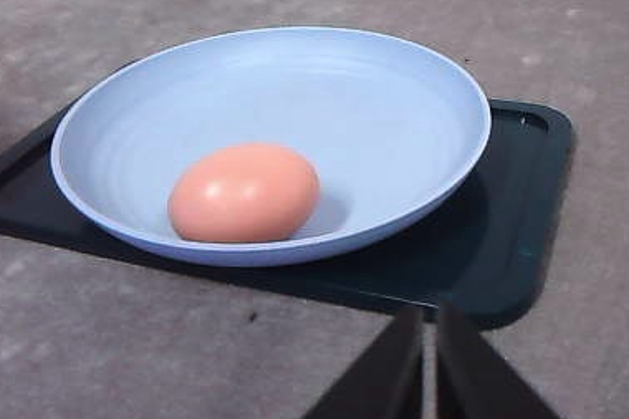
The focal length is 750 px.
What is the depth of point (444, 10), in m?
0.542
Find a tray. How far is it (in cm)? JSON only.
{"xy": [475, 254], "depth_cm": 31.1}
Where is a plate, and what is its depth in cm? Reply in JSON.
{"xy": [388, 118], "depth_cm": 39.1}
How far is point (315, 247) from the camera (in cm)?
27.6
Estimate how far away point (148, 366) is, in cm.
26.8
